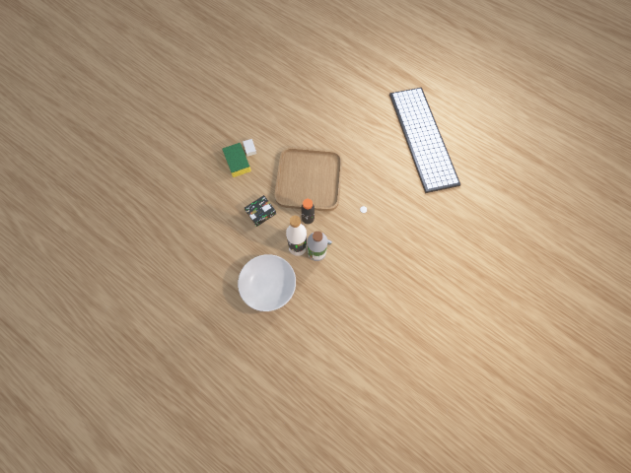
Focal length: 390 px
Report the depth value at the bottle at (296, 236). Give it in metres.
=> Approx. 1.12 metres.
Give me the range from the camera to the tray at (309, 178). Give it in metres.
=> Approx. 1.37 metres.
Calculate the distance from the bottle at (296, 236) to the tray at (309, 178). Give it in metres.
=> Approx. 0.32 metres.
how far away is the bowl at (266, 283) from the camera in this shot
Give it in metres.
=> Approx. 1.23 metres.
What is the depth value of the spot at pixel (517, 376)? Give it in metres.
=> Approx. 1.15 metres.
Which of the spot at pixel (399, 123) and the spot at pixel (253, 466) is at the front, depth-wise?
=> The spot at pixel (253, 466).
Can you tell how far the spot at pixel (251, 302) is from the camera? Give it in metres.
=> Approx. 1.19 metres.
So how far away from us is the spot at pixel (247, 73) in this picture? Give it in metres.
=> Approx. 1.53 metres.
